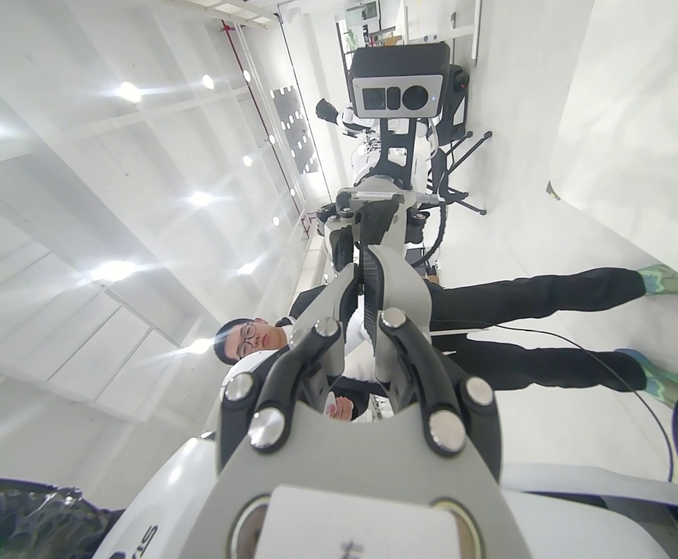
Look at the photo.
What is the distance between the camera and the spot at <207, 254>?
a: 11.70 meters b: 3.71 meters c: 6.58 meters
b

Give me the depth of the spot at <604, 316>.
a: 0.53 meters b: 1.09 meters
b

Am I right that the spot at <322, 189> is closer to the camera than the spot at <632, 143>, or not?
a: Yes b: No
b

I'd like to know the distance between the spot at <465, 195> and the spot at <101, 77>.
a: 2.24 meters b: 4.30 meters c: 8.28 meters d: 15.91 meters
b

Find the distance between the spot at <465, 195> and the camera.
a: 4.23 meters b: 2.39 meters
b

